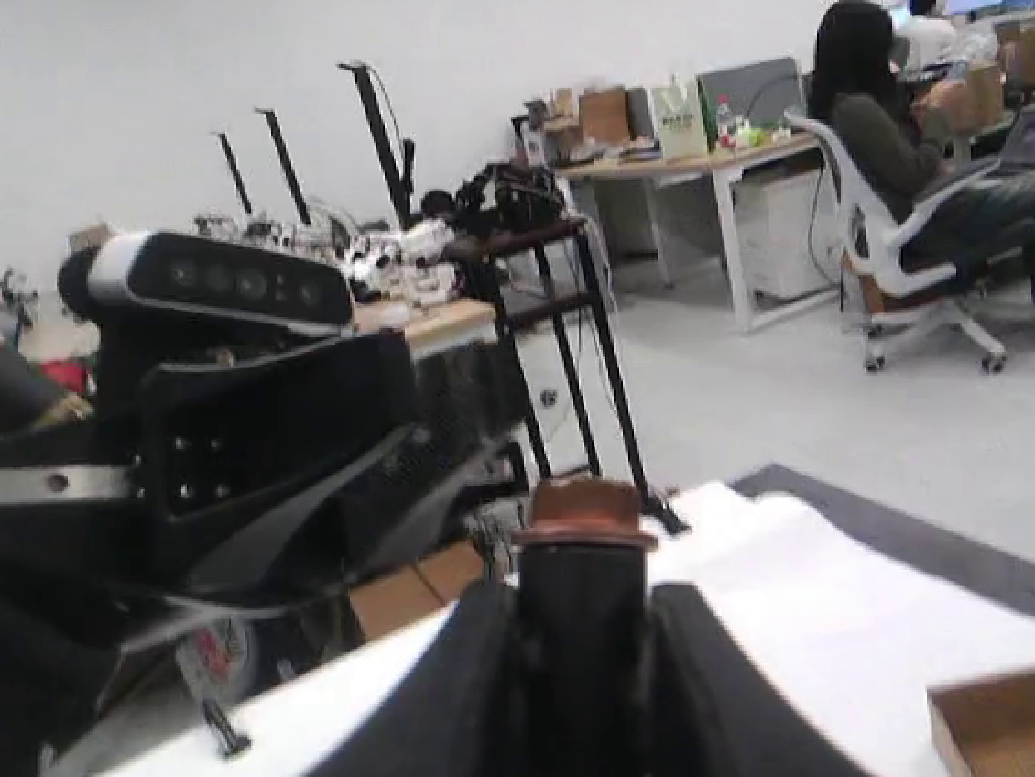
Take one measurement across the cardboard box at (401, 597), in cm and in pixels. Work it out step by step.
Real size ≈ 30.4 cm
Edges: (358, 617), (480, 563)
Apparent size = √((480 - 358)² + (617 - 563)²) = 133 px
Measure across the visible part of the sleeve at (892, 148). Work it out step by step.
Real size ≈ 36.2 cm
Edges: (842, 138), (942, 158)
Apparent size = √((942 - 842)² + (158 - 138)²) = 102 px
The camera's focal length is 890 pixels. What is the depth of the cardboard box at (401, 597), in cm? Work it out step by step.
Distance = focal length · real size / apparent size = 890 · 30.4 / 133 = 203.4 cm
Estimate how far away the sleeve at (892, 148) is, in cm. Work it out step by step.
Distance = focal length · real size / apparent size = 890 · 36.2 / 102 = 315.9 cm
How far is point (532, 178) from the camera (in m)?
2.286
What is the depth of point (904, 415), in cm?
282.1
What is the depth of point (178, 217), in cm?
402.2
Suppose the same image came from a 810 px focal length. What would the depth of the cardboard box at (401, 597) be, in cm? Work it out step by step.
Distance = focal length · real size / apparent size = 810 · 30.4 / 133 = 185.1 cm
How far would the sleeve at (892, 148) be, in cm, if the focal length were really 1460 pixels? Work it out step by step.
Distance = focal length · real size / apparent size = 1460 · 36.2 / 102 = 518.2 cm
